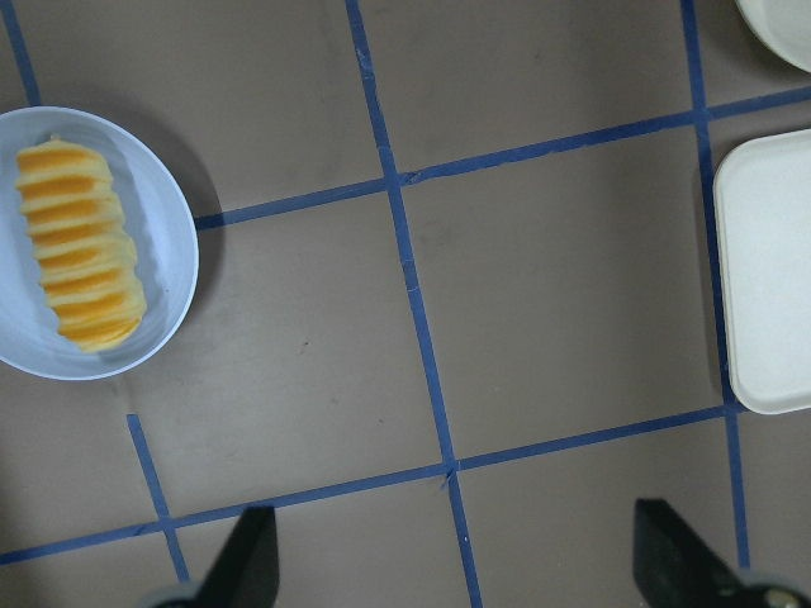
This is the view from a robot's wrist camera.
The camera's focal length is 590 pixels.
How far above or below the gripper's pointing line does the bread located at (x=85, y=253) sit in the in-hand camera?
Options: up by 7 cm | down by 7 cm
up by 7 cm
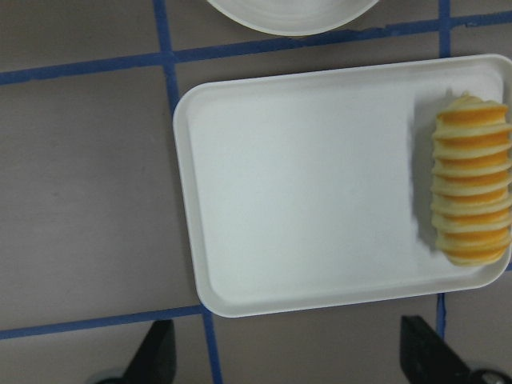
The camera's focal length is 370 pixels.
How far above or below the gripper's pointing line does the bread located at (x=472, y=199) sit in the in-hand camera?
Options: up by 4 cm | down by 4 cm
up by 4 cm
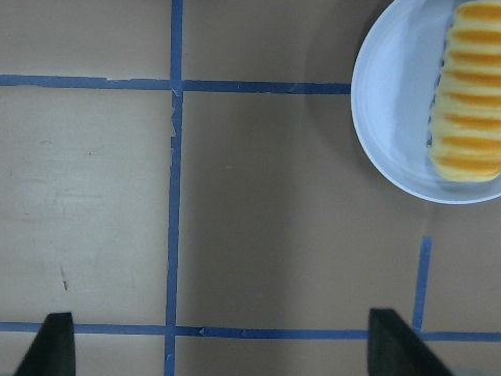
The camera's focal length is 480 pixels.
How far above or below the gripper's pointing line does the bread located at (x=469, y=125) sit in the in-hand camera?
Options: up by 5 cm | down by 5 cm
up by 5 cm
